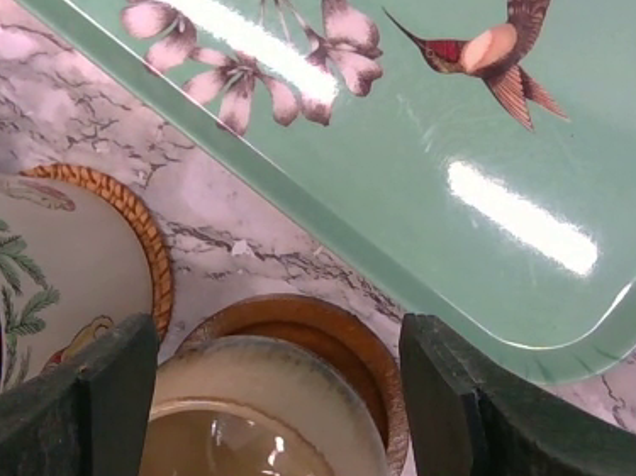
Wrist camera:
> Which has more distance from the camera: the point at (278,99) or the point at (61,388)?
The point at (278,99)
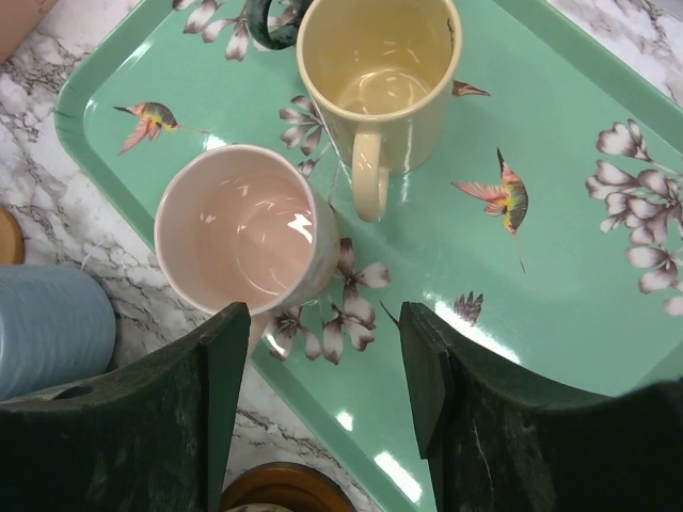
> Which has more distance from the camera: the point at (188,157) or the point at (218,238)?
The point at (188,157)
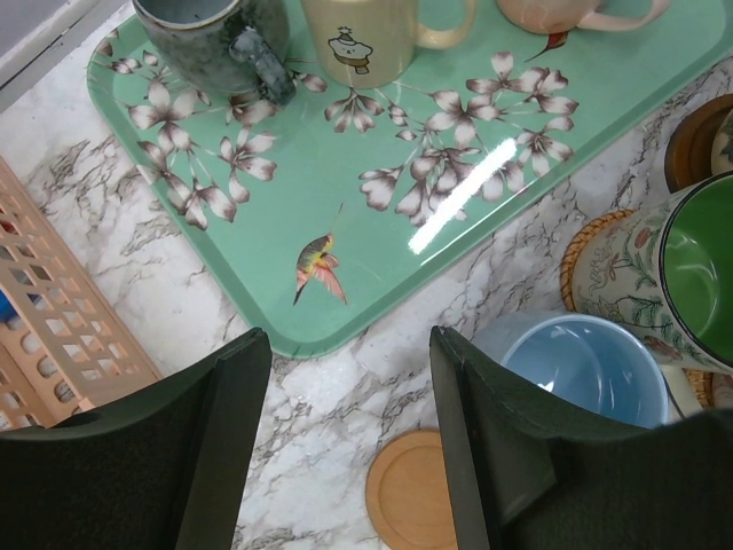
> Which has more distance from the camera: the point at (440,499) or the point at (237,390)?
The point at (440,499)
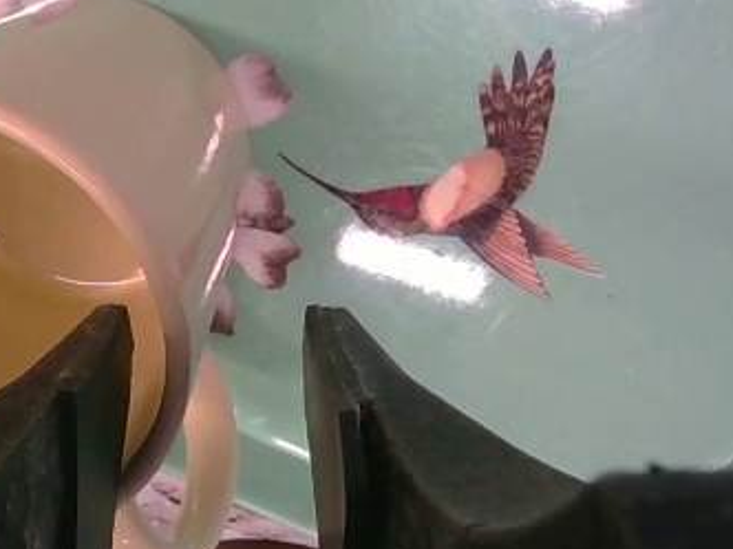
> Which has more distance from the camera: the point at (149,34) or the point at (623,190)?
The point at (623,190)
